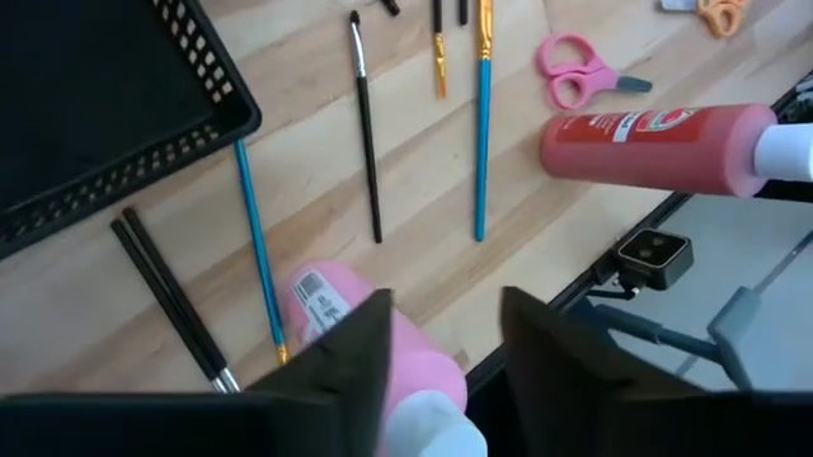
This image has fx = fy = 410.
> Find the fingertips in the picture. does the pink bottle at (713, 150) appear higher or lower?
Higher.
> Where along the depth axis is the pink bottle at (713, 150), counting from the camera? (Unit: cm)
Roughly 21.1 centimeters.
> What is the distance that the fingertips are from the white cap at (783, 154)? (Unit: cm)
Roughly 19.6 centimeters.
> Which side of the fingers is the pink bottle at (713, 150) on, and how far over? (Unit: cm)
Right: 14.6 centimeters.
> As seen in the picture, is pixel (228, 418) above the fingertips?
No.
